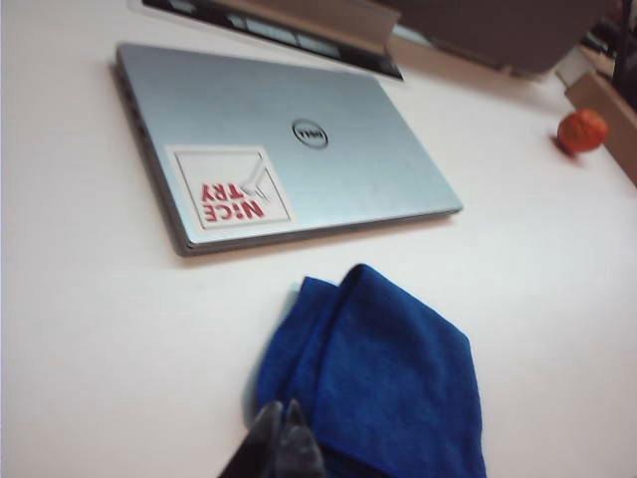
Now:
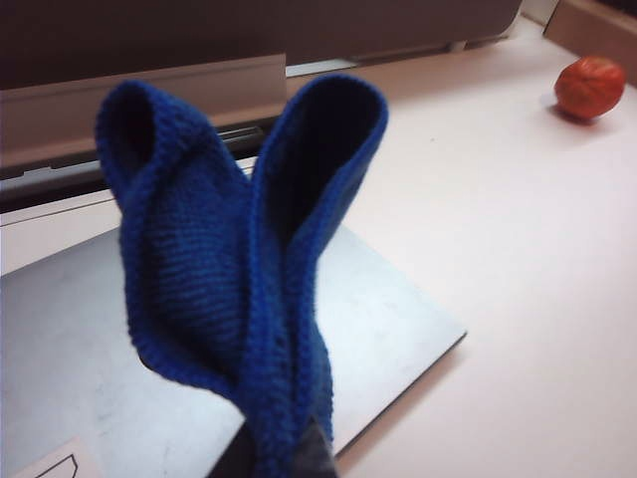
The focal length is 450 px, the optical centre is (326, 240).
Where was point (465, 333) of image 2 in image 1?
[460, 208]
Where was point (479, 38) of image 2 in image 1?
[522, 71]
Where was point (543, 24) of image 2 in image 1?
[568, 86]
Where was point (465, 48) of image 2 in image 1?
[510, 74]
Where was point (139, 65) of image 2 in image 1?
out of view
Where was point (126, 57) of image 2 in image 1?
out of view
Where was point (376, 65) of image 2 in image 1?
[447, 54]
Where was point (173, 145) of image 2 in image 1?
moved
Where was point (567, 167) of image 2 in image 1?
[548, 173]
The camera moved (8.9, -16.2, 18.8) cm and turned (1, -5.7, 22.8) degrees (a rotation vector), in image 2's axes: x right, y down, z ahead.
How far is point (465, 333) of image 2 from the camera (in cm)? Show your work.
In image 1: (460, 208)
Lens distortion: small
With the camera's turn undone = (460, 208) rotated by (-1, 5.7, -22.8) degrees = (486, 155)
Parallax in y = 155 − 333 = -178 px
Pixels from centre = 155 − 240 = -85 px
Depth = (focal length × move down − pixels from centre × move ahead) / parallax = (450 × (-16.2) − (-85) × 18.8) / (-178) = (-7290 − (-1598)) / (-178) = -5692 / (-178) = 32.0 cm
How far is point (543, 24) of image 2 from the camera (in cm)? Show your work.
In image 1: (568, 86)
Lens distortion: small
With the camera's turn undone = (568, 86) rotated by (-1, 5.7, -22.8) degrees = (543, -7)
Parallax in y = -7 − 24 = -31 px
Pixels from centre = -7 − 240 = -247 px
Depth = (focal length × move down − pixels from centre × move ahead) / parallax = (450 × (-16.2) − (-247) × 18.8) / (-31) = (-7290 − (-4643.6)) / (-31) = -2646.4 / (-31) = 85.4 cm
